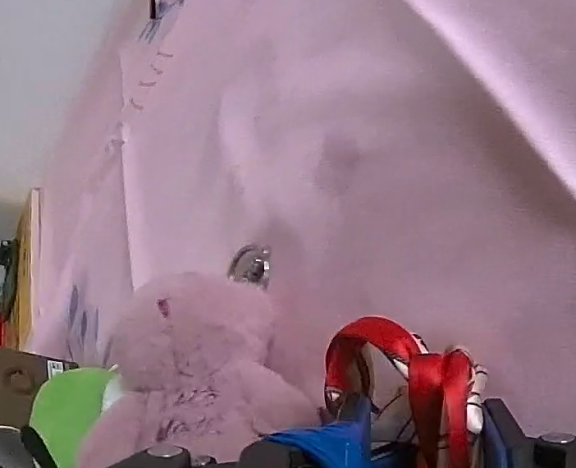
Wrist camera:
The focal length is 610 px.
Of the pair the surface at (103,438) and the surface at (439,458), the one farther out is the surface at (103,438).
Looking at the surface at (418,461) and the surface at (344,274), the one further back is the surface at (344,274).
Relative to the camera, the surface at (190,289) sits at a depth of 222 mm.
From the surface at (439,458) to the surface at (418,461) it is 6 mm.
Between the surface at (569,305) and the surface at (272,396), the more distant from the lens is the surface at (272,396).
